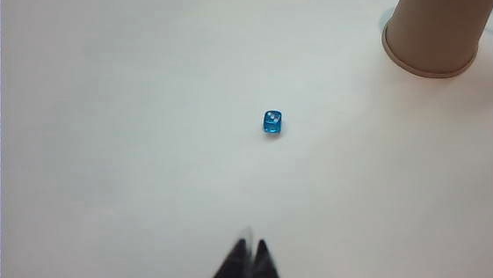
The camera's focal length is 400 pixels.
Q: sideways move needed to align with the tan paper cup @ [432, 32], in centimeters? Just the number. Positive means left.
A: -10.6
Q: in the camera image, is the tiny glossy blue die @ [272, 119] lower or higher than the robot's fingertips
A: higher
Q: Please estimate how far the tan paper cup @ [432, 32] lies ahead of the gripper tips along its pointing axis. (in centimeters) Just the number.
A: 19.7
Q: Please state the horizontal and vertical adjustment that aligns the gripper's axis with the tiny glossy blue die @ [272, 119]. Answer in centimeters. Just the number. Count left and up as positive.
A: 0.3, -6.2
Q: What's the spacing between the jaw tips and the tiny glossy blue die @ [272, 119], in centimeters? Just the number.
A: 17.0
